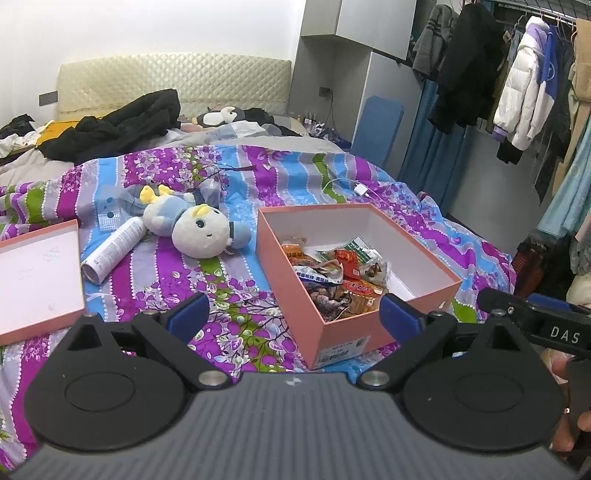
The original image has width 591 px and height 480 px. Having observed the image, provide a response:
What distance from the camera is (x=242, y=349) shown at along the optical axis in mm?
412

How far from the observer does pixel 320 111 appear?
2317mm

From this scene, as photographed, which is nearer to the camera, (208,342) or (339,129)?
(208,342)

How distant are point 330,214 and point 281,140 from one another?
784mm

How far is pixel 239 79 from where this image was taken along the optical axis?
6.069ft

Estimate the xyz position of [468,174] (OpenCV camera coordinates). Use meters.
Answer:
(1.570, -0.524, 2.117)

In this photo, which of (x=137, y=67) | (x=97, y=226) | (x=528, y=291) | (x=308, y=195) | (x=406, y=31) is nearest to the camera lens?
(x=97, y=226)

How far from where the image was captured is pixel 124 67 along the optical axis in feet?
4.585

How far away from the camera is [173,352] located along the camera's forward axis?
0.068 m

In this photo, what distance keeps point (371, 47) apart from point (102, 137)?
74.40 inches

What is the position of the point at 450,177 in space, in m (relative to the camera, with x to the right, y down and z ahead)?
(1.404, -0.496, 2.205)

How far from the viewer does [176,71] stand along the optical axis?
5.279 feet

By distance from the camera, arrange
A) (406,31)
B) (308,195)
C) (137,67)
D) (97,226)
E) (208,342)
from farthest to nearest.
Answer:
(406,31)
(137,67)
(308,195)
(97,226)
(208,342)

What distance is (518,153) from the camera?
137.9cm

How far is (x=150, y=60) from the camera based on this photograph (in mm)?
1470

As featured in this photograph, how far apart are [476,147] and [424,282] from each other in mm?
2128

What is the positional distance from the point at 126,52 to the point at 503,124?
2366 millimetres

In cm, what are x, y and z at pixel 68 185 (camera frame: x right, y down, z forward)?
(-65.9, -13.5, 59.3)

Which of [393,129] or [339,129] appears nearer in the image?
[393,129]

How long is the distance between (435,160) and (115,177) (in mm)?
2455

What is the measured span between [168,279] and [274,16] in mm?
2201

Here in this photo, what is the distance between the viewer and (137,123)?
3.090 ft

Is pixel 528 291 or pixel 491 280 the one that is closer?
pixel 491 280
